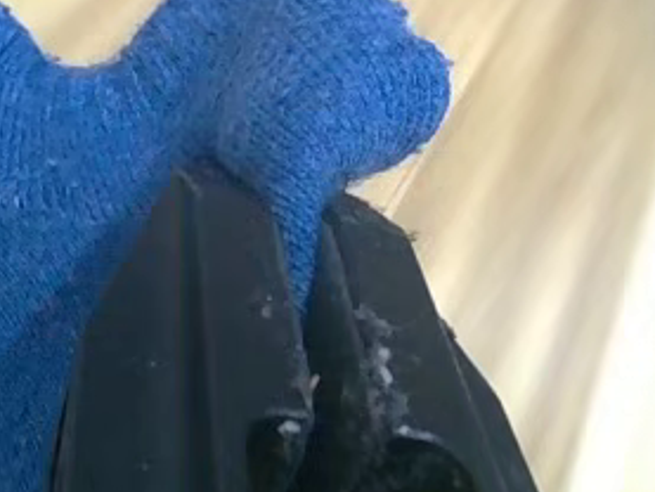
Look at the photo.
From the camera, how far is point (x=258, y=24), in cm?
about 10.2 cm

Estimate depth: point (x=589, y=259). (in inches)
about 7.5 in

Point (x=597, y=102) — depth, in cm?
about 21.3 cm

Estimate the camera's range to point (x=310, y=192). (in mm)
about 85 mm

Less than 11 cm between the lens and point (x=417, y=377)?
yep

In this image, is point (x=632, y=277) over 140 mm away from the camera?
yep

